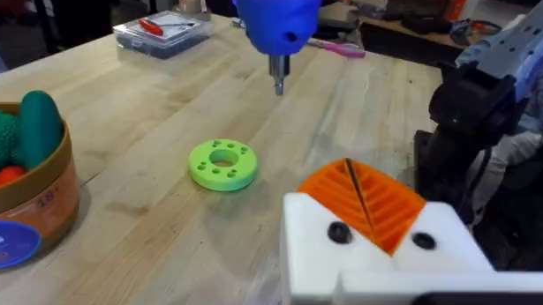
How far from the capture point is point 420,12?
1.756 metres

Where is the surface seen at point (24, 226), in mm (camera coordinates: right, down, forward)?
(-201, 60, 258)

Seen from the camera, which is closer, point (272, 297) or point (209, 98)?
point (272, 297)

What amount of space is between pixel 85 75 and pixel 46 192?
0.391 metres

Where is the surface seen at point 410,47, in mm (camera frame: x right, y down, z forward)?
(698, -531, 1635)

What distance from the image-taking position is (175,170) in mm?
412

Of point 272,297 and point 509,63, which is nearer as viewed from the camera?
point 272,297

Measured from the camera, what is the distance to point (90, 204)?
1.148 feet

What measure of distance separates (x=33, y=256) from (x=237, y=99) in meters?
0.384

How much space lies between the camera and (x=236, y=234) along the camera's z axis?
344mm

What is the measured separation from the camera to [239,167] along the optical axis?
40.3 centimetres

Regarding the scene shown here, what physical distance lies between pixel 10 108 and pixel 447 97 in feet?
1.514

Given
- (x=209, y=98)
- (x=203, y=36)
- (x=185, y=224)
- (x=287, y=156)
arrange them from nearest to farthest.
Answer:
(x=185, y=224), (x=287, y=156), (x=209, y=98), (x=203, y=36)

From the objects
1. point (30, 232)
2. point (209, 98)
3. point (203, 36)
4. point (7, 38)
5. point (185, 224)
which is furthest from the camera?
point (7, 38)

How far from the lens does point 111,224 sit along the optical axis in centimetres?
33.2

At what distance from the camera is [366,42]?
1.615 meters

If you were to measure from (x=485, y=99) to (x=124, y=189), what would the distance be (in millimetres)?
415

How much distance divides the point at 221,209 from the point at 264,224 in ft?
0.174

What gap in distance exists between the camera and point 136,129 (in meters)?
0.470

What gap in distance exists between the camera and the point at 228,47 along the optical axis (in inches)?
30.87

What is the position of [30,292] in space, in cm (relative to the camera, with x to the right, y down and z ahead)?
(-20.3, 11.8, 26.7)

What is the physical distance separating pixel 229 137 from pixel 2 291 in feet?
1.005
